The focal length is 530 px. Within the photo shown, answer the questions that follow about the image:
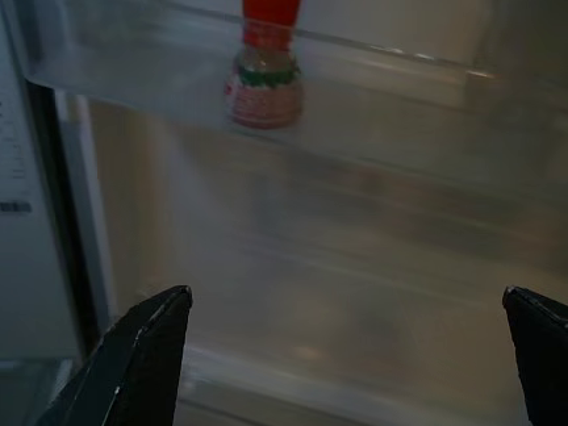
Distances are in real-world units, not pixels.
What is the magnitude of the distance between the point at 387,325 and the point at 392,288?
4.2cm

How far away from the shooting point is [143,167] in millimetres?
430

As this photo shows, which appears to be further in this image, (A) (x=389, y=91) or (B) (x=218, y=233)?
(B) (x=218, y=233)

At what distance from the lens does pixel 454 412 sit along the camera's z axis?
47.9cm

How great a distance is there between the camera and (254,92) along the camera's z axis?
25.8 centimetres

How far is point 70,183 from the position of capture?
1.461 ft

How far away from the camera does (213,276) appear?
1.593ft

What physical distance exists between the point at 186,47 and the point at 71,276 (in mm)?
273

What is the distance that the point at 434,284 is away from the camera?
16.44 inches

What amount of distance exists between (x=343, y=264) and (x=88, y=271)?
0.245m

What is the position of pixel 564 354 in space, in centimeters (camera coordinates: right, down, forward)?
(4.6, 2.3, 8.1)

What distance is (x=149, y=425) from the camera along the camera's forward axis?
81mm

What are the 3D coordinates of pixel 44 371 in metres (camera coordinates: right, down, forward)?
(-0.264, 0.175, 0.572)

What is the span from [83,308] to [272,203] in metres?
0.250

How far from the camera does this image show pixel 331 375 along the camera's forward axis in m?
0.501

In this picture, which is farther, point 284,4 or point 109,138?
point 109,138

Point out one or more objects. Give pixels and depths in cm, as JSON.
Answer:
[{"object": "orange-capped bottle", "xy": [267, 46], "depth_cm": 24.8}]
